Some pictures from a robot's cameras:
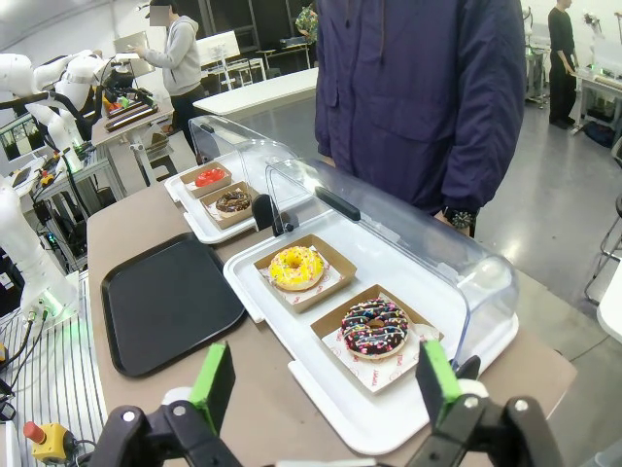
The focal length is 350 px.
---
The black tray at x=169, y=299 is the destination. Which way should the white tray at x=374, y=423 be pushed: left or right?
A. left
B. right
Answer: A
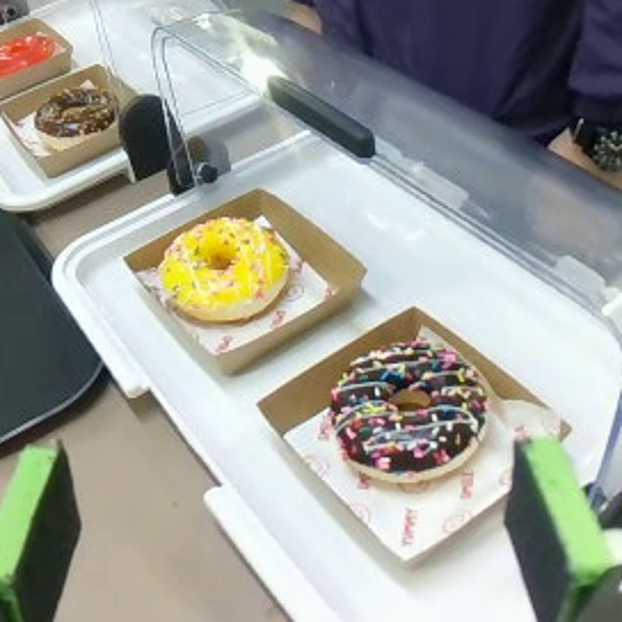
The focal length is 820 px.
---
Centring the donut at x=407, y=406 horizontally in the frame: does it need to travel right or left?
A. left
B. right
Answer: A
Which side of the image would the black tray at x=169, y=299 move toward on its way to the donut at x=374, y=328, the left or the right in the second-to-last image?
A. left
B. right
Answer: B
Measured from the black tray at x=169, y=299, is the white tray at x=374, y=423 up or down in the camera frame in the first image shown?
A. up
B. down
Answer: B
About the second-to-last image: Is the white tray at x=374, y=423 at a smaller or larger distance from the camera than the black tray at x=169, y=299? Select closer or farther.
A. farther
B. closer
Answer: B
